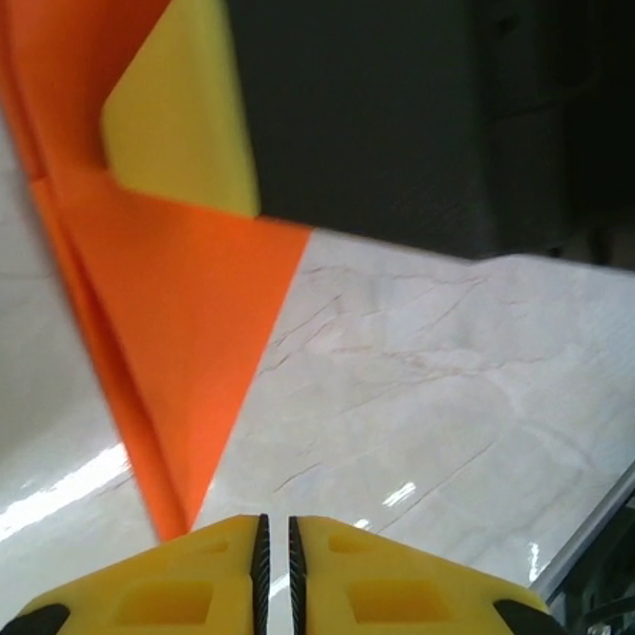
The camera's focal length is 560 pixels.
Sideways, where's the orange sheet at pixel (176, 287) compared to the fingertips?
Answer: The left/right displacement of the orange sheet relative to the tool tip is 23 mm to the left.
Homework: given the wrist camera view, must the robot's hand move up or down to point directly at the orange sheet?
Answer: To aim directly at the orange sheet, the end effector must shift, in its own camera frame, up.
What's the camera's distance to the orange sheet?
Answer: The camera sees the orange sheet at a depth of 128 mm.
